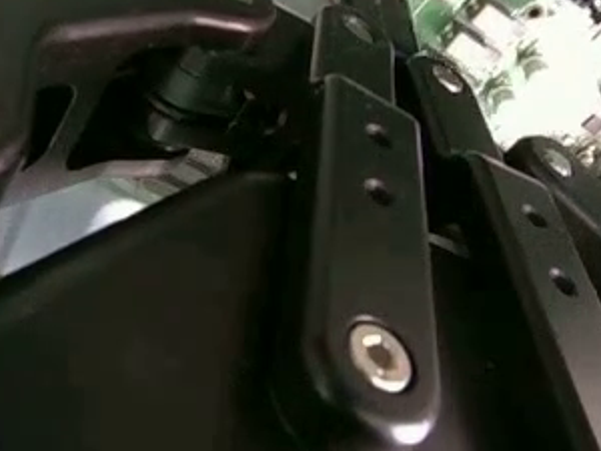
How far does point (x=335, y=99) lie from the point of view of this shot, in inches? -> 4.0 inches, roughly.
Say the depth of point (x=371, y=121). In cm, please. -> 10.1 centimeters, roughly.
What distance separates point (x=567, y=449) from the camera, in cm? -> About 7.7 centimeters from the camera.
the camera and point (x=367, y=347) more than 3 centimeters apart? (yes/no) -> yes
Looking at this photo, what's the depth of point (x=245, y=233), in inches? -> It's 3.4 inches away.
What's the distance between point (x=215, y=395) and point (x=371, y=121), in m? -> That's roughly 0.046 meters.
